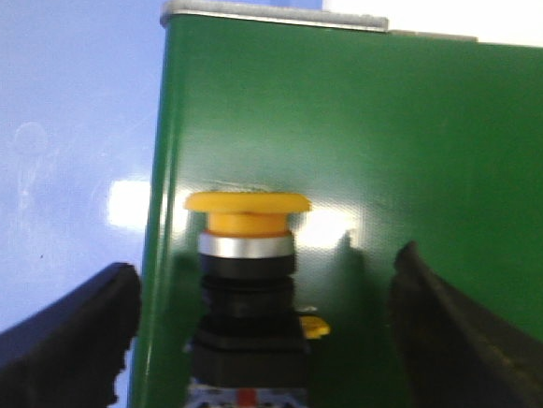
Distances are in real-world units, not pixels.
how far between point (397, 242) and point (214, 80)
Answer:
85 mm.
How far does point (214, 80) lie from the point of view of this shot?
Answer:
159 mm.
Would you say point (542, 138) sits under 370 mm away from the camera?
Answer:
Yep.
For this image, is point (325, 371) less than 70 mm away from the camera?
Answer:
Nope.
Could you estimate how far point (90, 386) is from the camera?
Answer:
98 mm.
